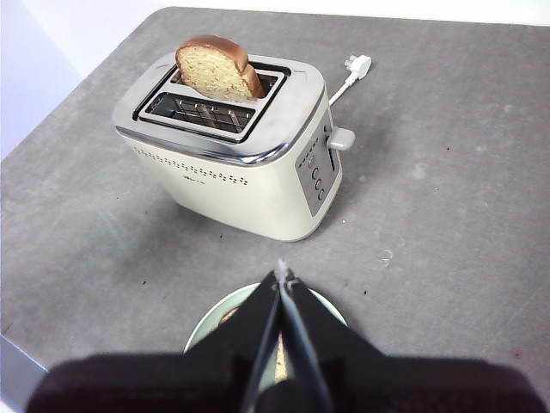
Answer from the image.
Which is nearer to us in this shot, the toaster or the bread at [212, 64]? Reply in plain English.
The toaster is closest.

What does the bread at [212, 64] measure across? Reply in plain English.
Close to 6.8 centimeters.

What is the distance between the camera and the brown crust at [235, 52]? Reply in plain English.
The depth is 43.0 centimeters.

